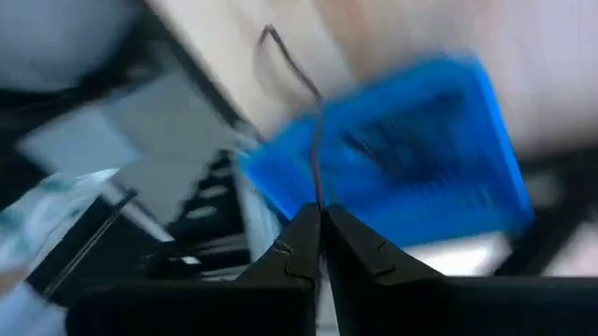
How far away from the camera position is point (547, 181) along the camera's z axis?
21.3 cm

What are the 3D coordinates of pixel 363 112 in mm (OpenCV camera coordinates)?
(44, -35, 203)

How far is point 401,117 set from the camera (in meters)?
0.209

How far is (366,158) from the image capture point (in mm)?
242

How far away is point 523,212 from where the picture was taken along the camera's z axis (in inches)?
7.23

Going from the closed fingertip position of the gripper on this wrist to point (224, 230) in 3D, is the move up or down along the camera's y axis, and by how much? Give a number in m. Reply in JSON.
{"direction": "down", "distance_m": 0.064}

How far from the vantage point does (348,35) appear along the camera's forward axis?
19.9cm

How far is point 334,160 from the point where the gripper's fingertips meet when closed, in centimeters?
14.7

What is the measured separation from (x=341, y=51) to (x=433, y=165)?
0.352ft

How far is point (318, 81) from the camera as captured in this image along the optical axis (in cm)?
22.6

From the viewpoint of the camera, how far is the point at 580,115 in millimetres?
189

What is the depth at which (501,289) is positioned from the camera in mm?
35

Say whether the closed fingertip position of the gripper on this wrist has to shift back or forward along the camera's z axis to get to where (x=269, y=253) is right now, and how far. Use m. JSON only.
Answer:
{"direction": "back", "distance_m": 0.040}

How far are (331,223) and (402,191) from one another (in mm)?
178

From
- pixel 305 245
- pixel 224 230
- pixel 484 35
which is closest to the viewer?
pixel 305 245

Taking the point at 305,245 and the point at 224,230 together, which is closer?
the point at 305,245

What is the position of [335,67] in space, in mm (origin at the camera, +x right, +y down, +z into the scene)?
(27, -69, 216)

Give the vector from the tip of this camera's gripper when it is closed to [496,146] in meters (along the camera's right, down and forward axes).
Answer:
(0.107, -0.030, 0.068)

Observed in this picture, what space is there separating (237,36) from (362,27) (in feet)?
0.294

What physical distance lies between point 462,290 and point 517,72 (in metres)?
0.201

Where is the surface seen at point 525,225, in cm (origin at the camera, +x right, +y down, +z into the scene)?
(14.4, 3.8, 19.0)

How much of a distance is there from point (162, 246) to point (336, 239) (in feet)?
1.431

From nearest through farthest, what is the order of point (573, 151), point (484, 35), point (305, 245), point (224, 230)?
1. point (305, 245)
2. point (484, 35)
3. point (573, 151)
4. point (224, 230)

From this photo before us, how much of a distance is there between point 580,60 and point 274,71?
0.189 meters

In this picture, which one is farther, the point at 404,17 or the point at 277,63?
the point at 277,63

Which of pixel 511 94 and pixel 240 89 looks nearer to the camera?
pixel 511 94

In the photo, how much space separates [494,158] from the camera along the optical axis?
0.622 ft
